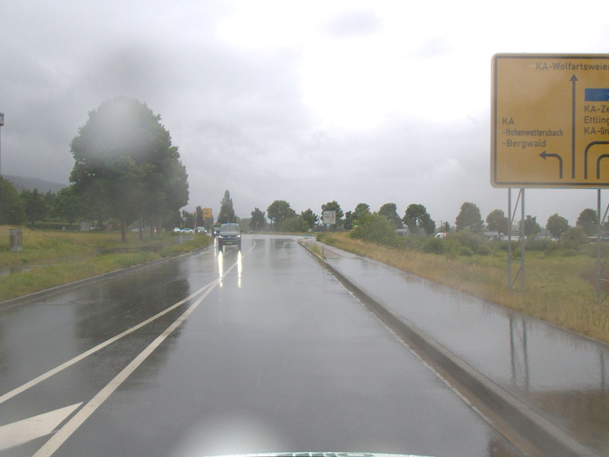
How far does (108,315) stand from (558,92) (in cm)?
1004

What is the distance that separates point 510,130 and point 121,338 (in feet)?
29.4

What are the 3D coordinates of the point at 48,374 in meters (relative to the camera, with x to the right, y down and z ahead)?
(-2.67, 1.45, 6.37)

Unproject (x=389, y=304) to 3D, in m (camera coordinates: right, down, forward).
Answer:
(1.52, 1.30, 11.05)

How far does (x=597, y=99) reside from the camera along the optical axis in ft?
42.7

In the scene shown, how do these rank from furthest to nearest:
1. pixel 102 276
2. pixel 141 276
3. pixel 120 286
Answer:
1. pixel 141 276
2. pixel 120 286
3. pixel 102 276

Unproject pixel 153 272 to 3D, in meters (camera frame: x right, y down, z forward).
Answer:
(-6.83, 1.88, 27.80)

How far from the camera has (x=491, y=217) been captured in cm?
1329

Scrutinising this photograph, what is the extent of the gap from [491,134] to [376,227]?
154 ft

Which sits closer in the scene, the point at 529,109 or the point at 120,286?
the point at 529,109

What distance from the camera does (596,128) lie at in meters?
13.0

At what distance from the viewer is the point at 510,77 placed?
42.8 ft

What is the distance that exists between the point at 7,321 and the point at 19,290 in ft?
2.79

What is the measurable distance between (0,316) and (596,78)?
13.6m

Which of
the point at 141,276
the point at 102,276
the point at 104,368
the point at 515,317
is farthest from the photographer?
the point at 141,276

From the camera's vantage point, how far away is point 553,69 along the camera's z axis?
12.1m

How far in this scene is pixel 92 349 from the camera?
780cm

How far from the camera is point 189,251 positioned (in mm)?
41448

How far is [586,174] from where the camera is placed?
13.0 metres

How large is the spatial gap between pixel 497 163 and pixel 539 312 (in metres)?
4.36

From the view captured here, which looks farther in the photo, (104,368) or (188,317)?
(188,317)

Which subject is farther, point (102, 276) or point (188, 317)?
point (102, 276)

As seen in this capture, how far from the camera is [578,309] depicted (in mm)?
8547
